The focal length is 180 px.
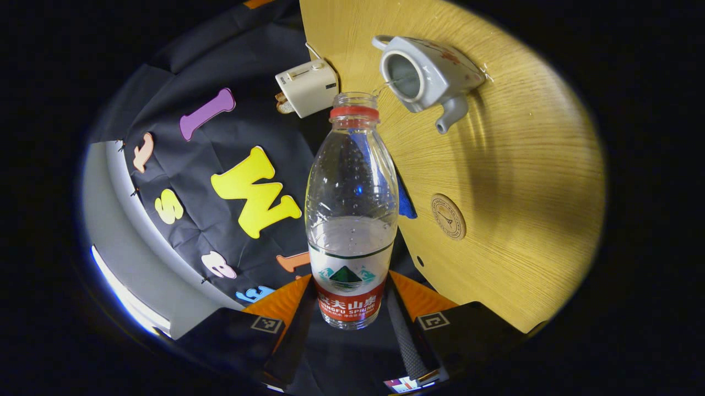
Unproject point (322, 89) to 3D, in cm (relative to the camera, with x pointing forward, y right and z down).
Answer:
(36.1, -7.5, -32.7)

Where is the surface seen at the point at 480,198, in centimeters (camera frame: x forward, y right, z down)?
(16.2, 14.7, -0.5)

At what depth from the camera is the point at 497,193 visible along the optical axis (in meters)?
0.132

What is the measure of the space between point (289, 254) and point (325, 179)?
2.221 feet

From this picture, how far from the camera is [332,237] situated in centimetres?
9.0

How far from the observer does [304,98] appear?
370 mm

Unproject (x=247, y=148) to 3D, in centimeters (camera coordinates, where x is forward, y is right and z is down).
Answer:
(55.8, -39.6, -23.1)

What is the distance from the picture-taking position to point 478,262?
21.5 cm

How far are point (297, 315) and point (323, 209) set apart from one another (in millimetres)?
71

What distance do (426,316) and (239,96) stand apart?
2.897ft

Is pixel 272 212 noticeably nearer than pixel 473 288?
No

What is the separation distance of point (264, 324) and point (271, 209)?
60.3 cm

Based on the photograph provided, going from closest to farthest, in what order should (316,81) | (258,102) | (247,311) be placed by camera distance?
(247,311) → (316,81) → (258,102)

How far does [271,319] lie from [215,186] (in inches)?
29.40

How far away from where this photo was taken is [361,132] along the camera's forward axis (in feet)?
0.292

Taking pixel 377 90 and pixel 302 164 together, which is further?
pixel 302 164

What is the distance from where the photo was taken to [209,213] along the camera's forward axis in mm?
597

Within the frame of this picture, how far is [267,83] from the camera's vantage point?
1.640 feet

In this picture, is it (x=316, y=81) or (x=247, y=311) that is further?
(x=316, y=81)

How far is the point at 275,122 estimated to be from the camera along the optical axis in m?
0.546

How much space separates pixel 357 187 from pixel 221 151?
74.4cm

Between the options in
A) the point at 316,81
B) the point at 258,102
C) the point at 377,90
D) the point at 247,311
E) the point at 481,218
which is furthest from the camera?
the point at 258,102

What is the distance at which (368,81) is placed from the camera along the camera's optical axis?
9.58 inches
